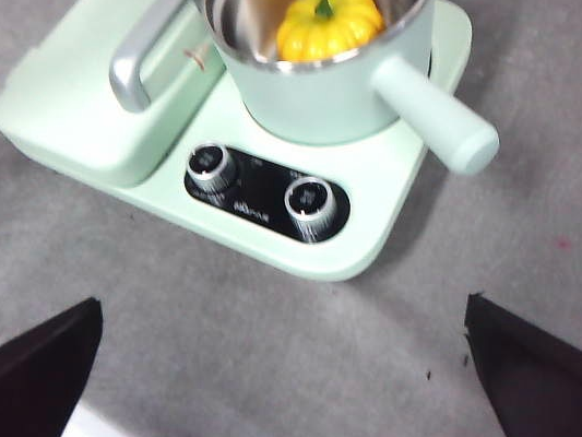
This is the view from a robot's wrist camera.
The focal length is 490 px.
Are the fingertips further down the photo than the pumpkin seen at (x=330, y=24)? Yes
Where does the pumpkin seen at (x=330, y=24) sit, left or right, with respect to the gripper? Right
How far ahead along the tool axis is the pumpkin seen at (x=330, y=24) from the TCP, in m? 0.27m
